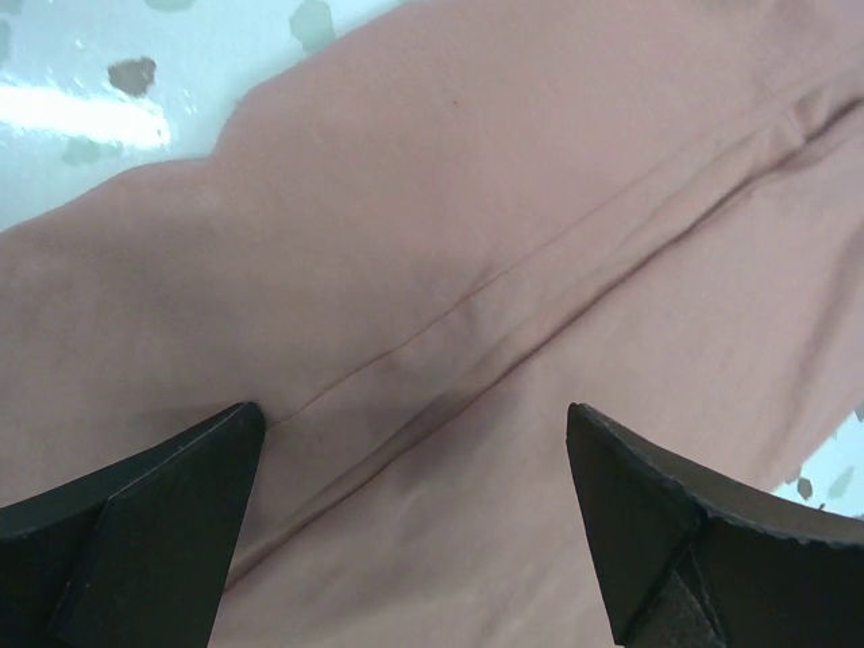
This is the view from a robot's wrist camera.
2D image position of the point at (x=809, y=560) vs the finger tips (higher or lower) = lower
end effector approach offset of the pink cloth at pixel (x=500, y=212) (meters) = 0.052
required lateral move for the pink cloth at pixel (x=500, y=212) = right
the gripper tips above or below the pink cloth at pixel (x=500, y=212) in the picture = below
